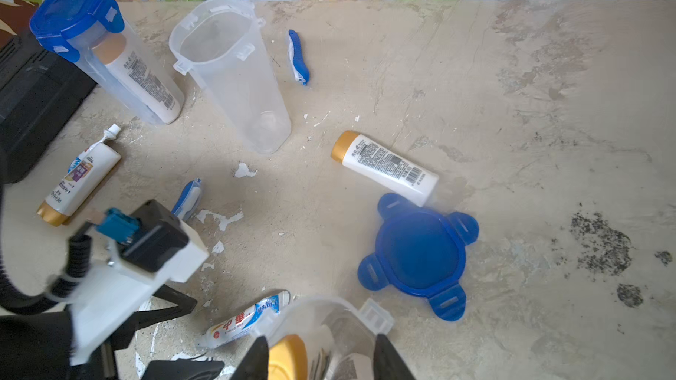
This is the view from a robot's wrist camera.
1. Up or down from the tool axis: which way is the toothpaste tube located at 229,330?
down
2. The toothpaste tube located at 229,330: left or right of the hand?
left
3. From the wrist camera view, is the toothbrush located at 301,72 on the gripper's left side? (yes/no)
Yes.
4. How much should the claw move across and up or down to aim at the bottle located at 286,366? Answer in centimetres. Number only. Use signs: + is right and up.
[-1.4, -1.5]
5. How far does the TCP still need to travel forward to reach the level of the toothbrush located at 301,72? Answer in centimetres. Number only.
33.8
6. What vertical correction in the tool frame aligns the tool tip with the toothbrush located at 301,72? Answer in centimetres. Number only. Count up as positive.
8.8
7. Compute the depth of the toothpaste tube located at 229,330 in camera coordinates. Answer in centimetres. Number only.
24.6
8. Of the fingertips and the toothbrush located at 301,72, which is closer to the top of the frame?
The toothbrush located at 301,72.
